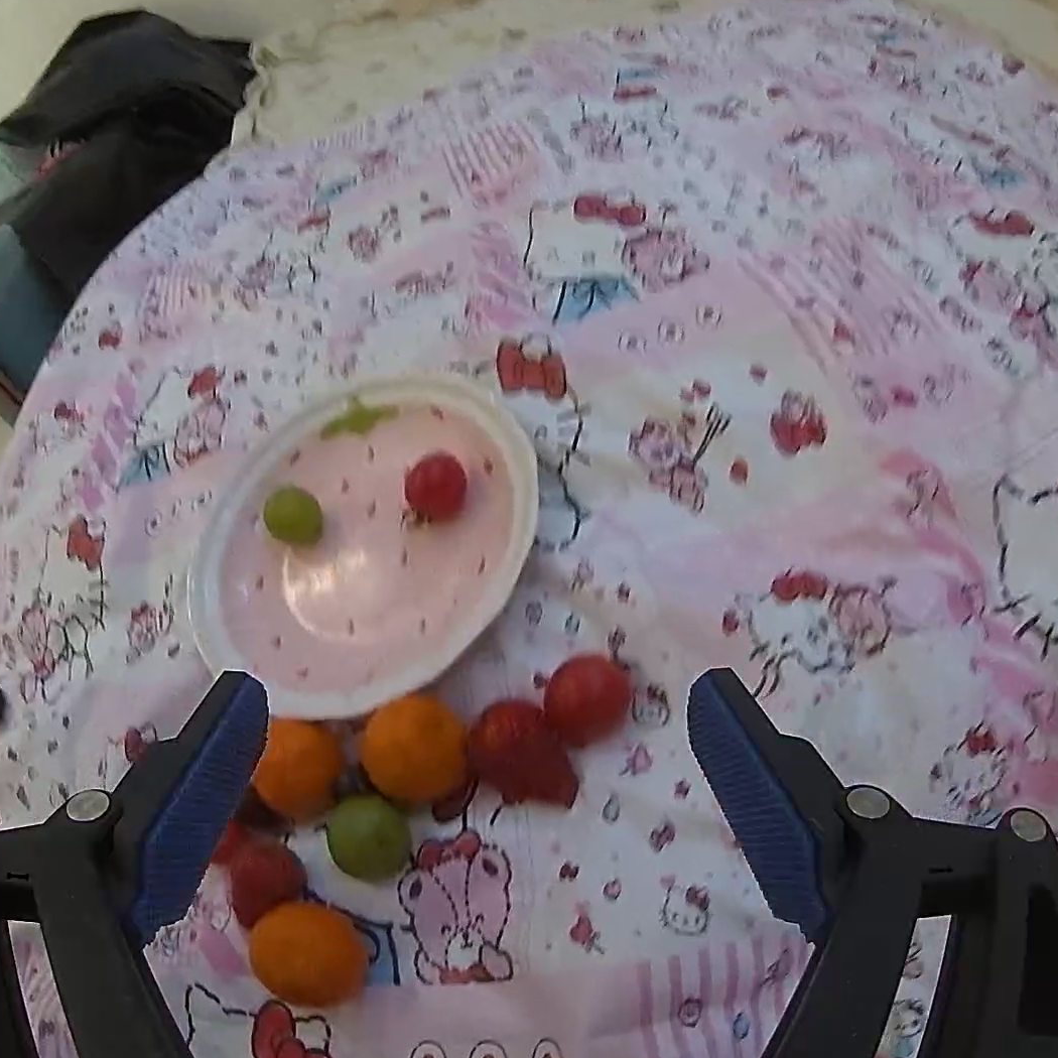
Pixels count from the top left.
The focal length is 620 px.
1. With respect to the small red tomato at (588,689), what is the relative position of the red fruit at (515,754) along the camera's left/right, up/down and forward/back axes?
Left 2.7 centimetres, down 2.2 centimetres and back 0.6 centimetres.
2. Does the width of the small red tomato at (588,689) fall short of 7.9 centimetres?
Yes.
